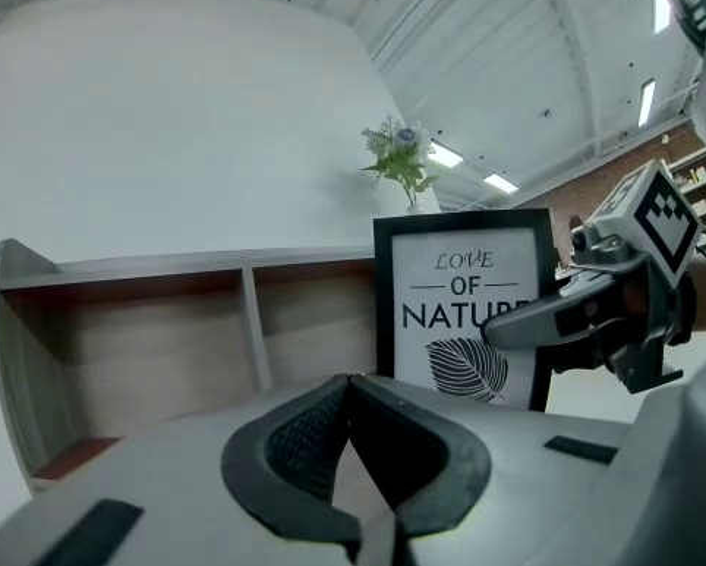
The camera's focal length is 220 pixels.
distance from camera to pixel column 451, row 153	80.0 inches
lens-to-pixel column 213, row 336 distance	13.0 inches
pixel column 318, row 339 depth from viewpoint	16.9 inches
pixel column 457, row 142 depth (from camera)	100.6 inches
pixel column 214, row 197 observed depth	14.6 inches
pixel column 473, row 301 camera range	6.5 inches
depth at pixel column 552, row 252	5.6 inches
